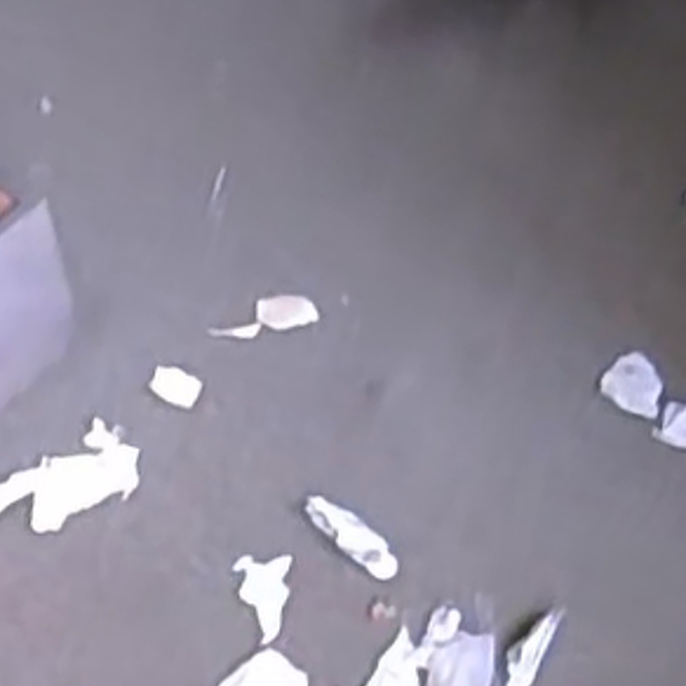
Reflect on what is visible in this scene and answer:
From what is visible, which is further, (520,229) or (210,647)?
(520,229)

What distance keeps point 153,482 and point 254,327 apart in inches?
8.85

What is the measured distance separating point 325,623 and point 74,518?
29.4 centimetres

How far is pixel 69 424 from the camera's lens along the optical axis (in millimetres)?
1525

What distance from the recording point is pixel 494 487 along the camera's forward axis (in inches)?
58.28

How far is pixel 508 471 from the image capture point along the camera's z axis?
1492 mm

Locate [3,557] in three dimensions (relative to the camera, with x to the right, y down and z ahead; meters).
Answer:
(-0.352, 0.222, 1.448)

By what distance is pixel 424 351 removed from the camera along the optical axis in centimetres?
158.7

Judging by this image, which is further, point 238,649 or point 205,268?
point 205,268

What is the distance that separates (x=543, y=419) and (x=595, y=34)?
61.1 centimetres

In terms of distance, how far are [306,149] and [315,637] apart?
2.166ft

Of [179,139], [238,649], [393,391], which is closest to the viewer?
[238,649]

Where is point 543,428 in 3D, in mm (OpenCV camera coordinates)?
(221, 93, 1525)

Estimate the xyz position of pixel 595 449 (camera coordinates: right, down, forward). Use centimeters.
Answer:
(27.5, 11.5, 151.2)

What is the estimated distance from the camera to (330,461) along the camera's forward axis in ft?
4.941

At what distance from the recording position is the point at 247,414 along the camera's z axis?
154.3cm

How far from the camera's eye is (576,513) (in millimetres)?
1466

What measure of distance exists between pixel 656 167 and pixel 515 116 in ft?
0.633

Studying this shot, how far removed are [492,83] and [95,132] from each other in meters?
0.523

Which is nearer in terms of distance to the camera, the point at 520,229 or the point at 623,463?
the point at 623,463

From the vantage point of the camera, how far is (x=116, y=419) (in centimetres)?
152.9

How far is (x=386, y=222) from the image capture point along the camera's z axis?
1.703m

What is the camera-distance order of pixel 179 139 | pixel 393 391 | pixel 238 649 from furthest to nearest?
pixel 179 139 > pixel 393 391 > pixel 238 649
